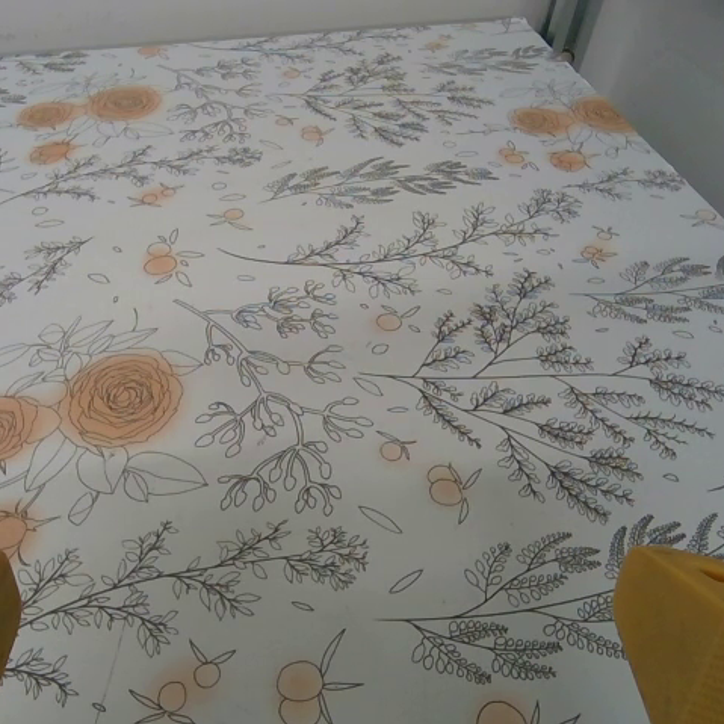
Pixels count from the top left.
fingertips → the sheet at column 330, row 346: 12 centimetres
